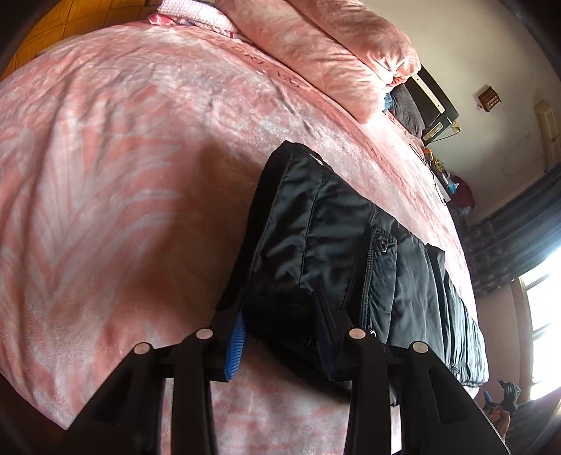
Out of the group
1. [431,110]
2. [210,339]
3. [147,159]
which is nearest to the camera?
[210,339]

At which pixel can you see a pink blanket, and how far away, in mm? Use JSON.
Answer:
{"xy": [122, 174], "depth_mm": 121}

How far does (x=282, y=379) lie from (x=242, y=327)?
60mm

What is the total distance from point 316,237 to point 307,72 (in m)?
0.551

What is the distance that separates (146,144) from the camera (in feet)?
0.465

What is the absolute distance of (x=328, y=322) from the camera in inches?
3.41

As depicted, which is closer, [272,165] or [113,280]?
[113,280]

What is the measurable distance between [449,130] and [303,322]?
93.24 inches

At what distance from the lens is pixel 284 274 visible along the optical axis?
120mm

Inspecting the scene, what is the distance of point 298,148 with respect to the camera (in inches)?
6.73

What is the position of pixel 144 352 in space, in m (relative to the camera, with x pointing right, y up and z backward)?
(-0.051, -0.043, -0.061)

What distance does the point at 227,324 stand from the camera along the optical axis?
0.278 feet

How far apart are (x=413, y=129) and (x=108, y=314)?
6.058ft

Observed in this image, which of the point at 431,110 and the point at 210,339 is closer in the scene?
the point at 210,339

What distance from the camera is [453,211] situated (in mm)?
1795

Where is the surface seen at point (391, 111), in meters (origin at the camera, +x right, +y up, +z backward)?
(0.795, 0.898, -1.194)

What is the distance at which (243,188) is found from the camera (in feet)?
0.593

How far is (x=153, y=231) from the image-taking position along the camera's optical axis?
4.80 inches
